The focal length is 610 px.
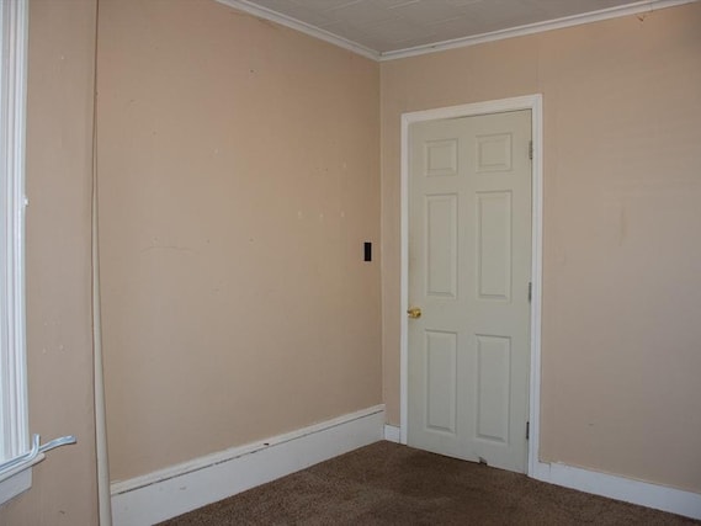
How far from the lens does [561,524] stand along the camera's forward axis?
9.19 feet

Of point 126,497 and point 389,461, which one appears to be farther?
point 389,461

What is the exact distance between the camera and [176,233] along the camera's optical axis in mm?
2771

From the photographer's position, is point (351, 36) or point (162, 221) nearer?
point (162, 221)

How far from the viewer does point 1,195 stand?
1596 millimetres

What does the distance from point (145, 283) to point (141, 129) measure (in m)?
0.67

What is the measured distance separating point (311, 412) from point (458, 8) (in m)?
2.32

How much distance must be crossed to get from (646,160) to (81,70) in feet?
8.40

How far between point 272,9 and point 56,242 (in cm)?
187

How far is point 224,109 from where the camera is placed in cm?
296

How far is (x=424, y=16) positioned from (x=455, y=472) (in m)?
2.49

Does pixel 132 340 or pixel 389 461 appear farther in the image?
pixel 389 461

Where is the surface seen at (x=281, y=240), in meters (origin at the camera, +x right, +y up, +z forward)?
(-0.37, 0.12, 3.28)

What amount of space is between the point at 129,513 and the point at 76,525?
2.54ft

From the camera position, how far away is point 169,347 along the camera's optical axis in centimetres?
276

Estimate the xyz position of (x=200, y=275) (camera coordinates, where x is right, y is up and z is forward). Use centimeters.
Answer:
(-72, -6, 288)

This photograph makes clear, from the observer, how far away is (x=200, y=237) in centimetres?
287

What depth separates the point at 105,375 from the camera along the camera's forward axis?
2528 mm

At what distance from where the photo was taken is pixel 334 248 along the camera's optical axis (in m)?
3.63

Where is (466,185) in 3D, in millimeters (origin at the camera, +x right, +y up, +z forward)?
(682, 457, 3568)

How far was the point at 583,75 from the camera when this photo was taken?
3170 millimetres
